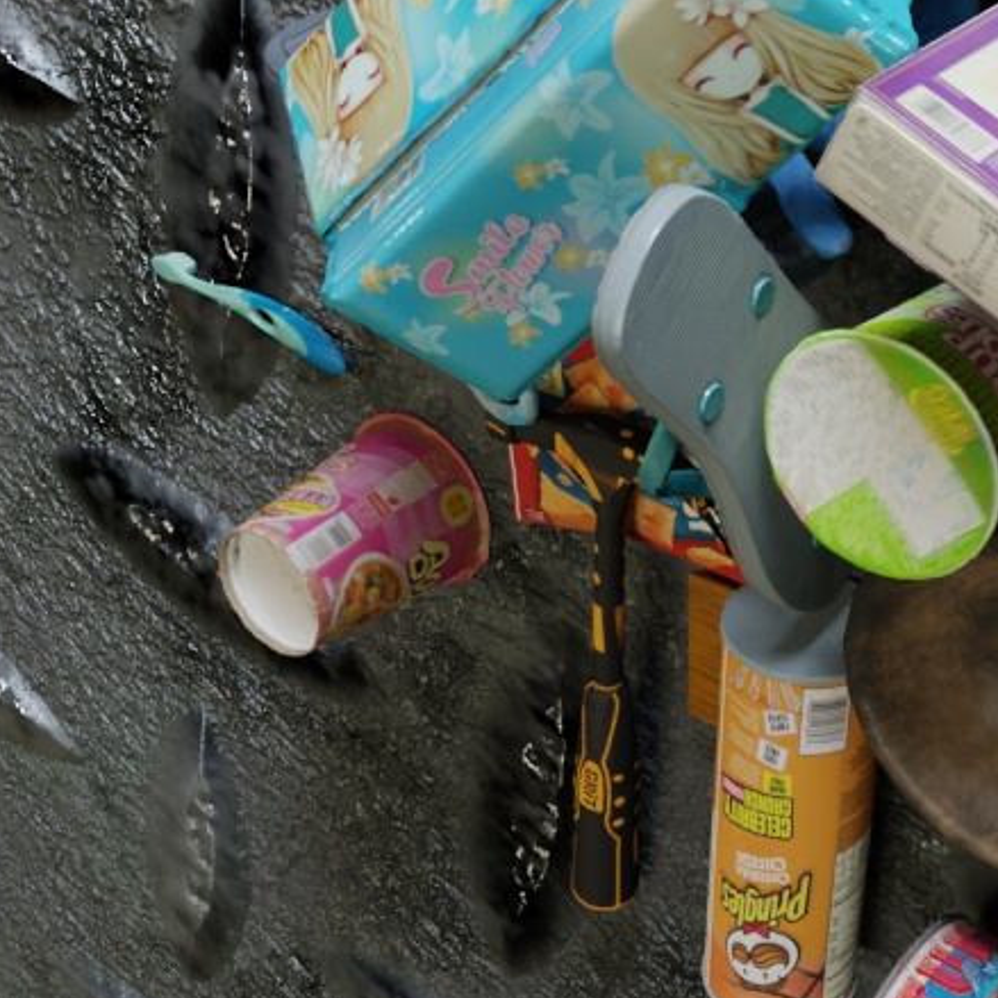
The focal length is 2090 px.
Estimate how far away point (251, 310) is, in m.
1.081
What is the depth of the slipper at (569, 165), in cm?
87.3
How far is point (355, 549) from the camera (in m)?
0.993
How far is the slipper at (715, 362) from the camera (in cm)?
79.7
